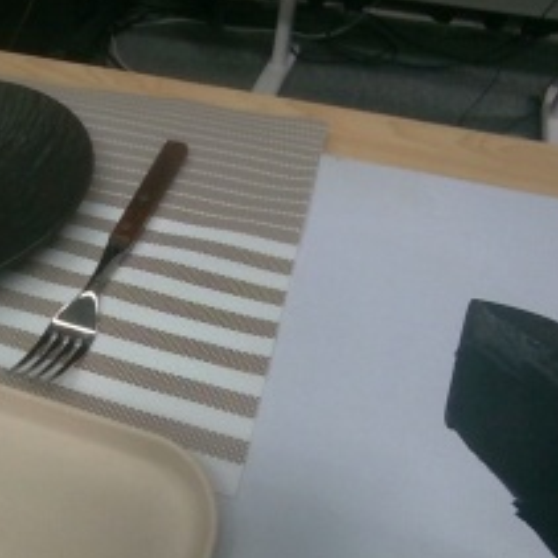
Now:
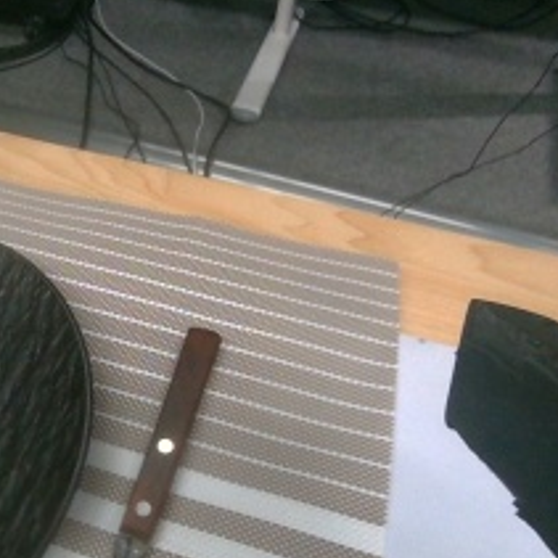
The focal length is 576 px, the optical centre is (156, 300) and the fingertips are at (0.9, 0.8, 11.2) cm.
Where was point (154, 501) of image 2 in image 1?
[131, 226]
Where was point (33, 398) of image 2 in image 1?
[50, 170]
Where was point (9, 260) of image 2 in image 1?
[37, 97]
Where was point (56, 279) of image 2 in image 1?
[71, 110]
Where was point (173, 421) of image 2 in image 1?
[149, 191]
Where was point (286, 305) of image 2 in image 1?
[238, 138]
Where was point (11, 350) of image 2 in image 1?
[38, 146]
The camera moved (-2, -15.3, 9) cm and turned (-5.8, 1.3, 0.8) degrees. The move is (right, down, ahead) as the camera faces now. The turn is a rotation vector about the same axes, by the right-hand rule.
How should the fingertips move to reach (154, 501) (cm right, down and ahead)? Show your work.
Match in image 1: (131, 226)
Lens distortion: small
Corrected for the turn = (131, 226) rotated by (5.8, -1.3, -0.8) degrees = (116, 166)
Shift in y = 166 - 501 = -335 px
Pixels from centre = 166 - 300 = -134 px
Depth = (focal length * move down - pixels from centre * move ahead) / shift = (576 * (-15.3) - (-134) * 9) / (-335) = (-8812.8 - (-1206)) / (-335) = -7606.8 / (-335) = 22.7 cm
Right of the camera = (x - centre x) * depth / focal length = (154 - 156) * 22.7 / 576 = -0.1 cm
Down from the camera = (y - centre y) * depth / focal length = (501 - 300) * 22.7 / 576 = 7.9 cm
Offset = (right, down, depth) - fingertips = (-0.1, 7.9, 22.7) - (0.9, 0.8, 11.2) = (-1.0, 7.1, 11.5) cm
Between the fingers? no
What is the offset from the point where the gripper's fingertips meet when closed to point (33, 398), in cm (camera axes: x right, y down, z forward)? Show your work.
Match in image 1: (50, 170)
Lens distortion: small
Corrected for the turn = (50, 170) rotated by (5.8, -1.3, -0.8) degrees = (31, 108)
Shift in y = 108 - 398 = -290 px
Pixels from centre = 108 - 300 = -192 px
Depth = (focal length * move down - pixels from centre * move ahead) / shift = (576 * (-15.3) - (-192) * 9) / (-290) = (-8812.8 - (-1728)) / (-290) = -7084.8 / (-290) = 24.4 cm
Right of the camera = (x - centre x) * depth / focal length = (33 - 156) * 24.4 / 576 = -5.2 cm
Down from the camera = (y - centre y) * depth / focal length = (398 - 300) * 24.4 / 576 = 4.2 cm
Offset = (right, down, depth) - fingertips = (-5.2, 4.2, 24.4) - (0.9, 0.8, 11.2) = (-6.1, 3.4, 13.2) cm
Between the fingers? no
